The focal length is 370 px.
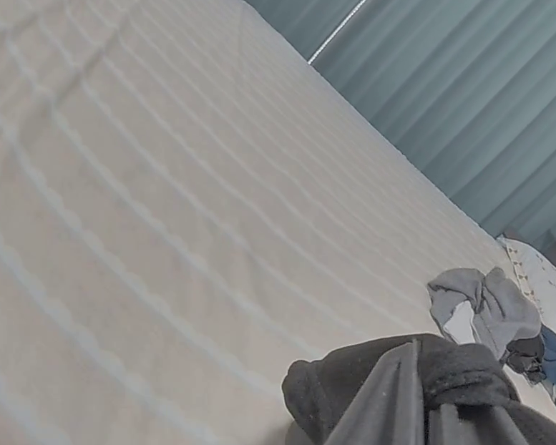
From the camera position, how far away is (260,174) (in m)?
0.632

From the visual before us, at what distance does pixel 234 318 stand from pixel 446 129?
1554 millimetres

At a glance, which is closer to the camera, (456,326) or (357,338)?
(357,338)

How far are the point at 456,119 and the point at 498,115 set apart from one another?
0.689 ft

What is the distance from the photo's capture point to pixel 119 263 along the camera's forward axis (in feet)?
1.209

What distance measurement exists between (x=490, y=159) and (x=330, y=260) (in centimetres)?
139.5

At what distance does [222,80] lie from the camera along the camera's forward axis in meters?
0.786

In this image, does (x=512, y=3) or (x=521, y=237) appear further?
(x=521, y=237)

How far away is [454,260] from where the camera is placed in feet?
3.052

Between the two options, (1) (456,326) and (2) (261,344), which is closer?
(2) (261,344)

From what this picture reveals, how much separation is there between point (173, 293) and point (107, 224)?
94mm

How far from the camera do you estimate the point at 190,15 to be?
3.015ft

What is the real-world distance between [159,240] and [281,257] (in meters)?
0.170

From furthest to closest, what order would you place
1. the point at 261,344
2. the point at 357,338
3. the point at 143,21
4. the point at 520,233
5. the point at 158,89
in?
the point at 520,233, the point at 143,21, the point at 158,89, the point at 357,338, the point at 261,344

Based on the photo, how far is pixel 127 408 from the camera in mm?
285

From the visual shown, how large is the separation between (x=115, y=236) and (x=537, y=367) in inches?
32.64

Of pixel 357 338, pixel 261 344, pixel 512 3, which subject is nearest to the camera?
pixel 261 344

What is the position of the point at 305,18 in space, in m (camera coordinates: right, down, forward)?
(0.080, -0.984, 1.675)

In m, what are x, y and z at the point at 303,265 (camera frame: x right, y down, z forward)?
(0.035, 0.060, 0.541)

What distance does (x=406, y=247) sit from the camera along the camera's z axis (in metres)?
0.795

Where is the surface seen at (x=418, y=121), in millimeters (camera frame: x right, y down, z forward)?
(652, -480, 1646)

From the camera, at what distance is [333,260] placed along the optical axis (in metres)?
0.589

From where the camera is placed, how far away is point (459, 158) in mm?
1629
